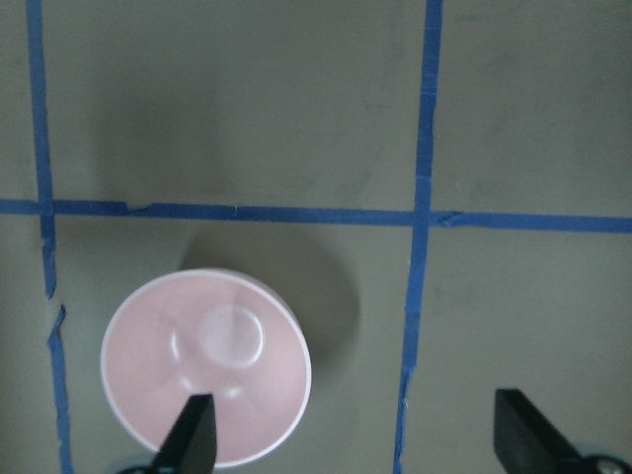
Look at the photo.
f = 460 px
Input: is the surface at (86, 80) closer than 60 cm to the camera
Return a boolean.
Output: True
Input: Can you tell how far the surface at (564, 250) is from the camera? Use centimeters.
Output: 28.9
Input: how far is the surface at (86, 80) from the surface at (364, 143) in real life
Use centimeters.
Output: 17.8
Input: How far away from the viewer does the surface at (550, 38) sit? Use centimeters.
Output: 26.7
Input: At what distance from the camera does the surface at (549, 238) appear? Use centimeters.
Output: 28.8
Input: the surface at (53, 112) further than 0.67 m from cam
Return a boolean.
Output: False
